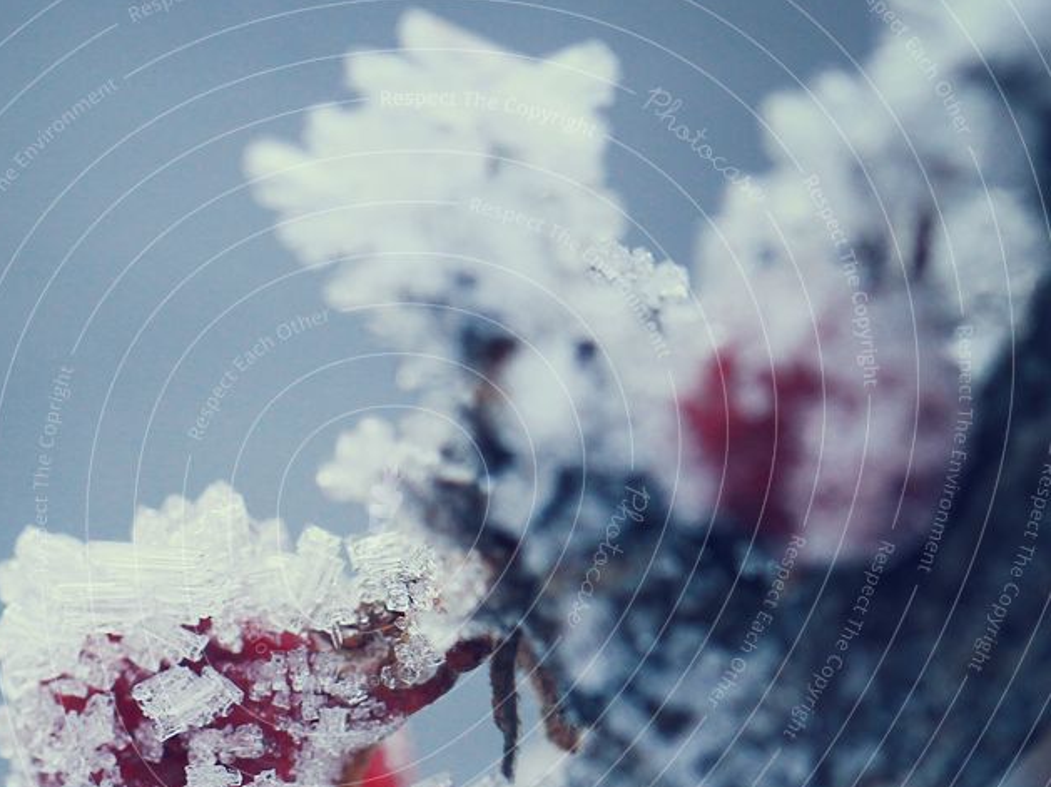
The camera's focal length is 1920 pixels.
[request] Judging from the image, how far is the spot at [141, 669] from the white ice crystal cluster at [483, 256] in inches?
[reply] 0.5 inches
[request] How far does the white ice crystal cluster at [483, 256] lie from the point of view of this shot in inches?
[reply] 1.9 inches
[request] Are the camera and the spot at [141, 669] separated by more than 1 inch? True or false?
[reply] true
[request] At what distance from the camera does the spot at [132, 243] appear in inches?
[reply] 2.0 inches
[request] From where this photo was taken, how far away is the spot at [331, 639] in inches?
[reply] 1.9 inches
